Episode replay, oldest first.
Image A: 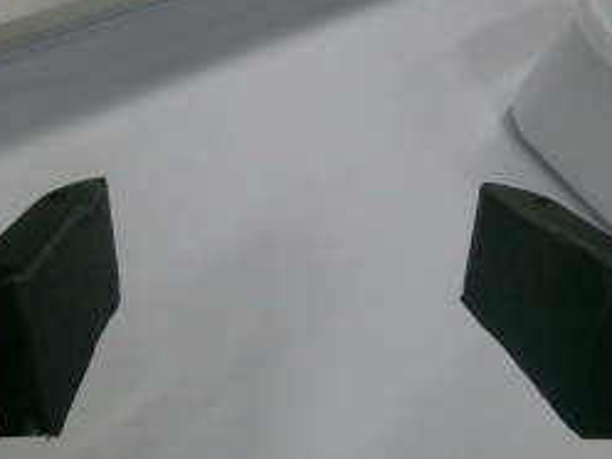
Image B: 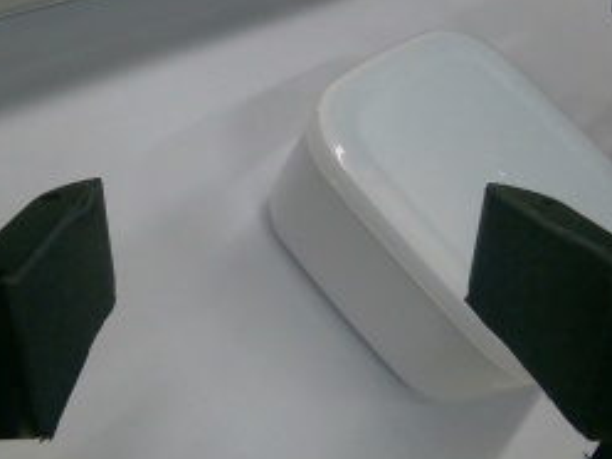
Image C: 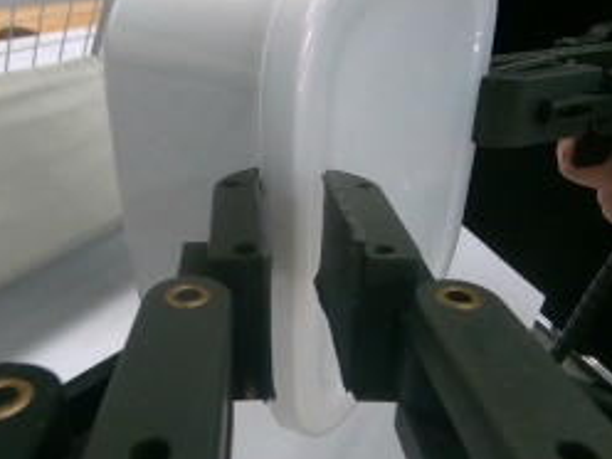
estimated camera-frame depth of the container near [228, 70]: 5.0 in.
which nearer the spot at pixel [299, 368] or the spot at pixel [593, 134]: The spot at pixel [299, 368].
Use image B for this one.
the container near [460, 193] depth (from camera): 7.2 in.
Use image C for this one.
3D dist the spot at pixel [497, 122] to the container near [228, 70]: 4.0 in.
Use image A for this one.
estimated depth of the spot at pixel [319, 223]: 8.0 in.
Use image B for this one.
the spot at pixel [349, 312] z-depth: 8.1 in.
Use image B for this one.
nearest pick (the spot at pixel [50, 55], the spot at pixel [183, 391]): The spot at pixel [183, 391].
